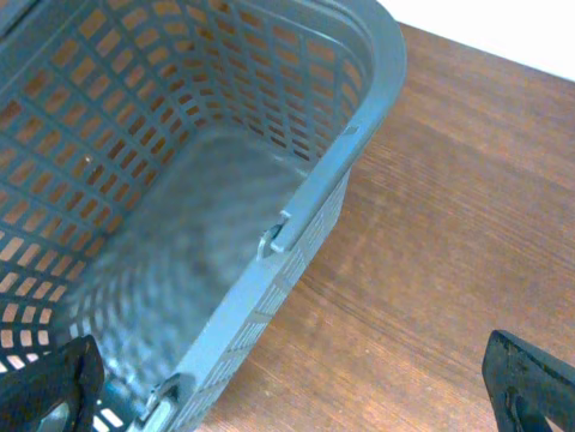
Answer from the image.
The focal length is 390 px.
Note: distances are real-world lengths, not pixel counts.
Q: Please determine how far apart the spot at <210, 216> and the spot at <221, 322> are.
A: Approximately 30.9 centimeters.
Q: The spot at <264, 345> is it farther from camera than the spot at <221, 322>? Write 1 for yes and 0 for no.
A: 1
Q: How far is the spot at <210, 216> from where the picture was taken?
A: Close to 49.8 centimeters.
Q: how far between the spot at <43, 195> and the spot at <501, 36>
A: I get 59.3 centimeters.
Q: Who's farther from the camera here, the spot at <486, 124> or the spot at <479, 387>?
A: That's the spot at <486, 124>.
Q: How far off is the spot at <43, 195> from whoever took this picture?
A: 39.3 centimeters, roughly.
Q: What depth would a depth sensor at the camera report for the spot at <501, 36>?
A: The camera is 51.8 centimeters from the spot at <501, 36>.
